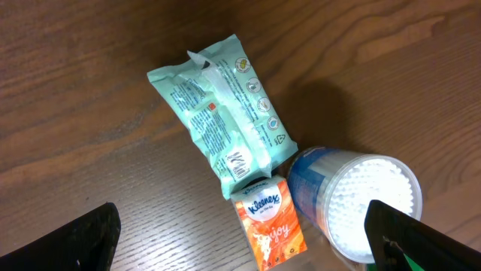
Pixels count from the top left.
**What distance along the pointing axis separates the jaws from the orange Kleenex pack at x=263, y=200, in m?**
0.100

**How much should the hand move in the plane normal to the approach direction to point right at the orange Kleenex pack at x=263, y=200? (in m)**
right by 0.022, down by 0.071

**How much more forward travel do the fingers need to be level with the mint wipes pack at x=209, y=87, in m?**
0.126

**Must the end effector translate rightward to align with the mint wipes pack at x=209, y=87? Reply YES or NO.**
NO

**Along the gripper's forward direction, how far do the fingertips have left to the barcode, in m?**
0.117

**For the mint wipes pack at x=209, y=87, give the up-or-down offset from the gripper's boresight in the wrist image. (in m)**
up by 0.023

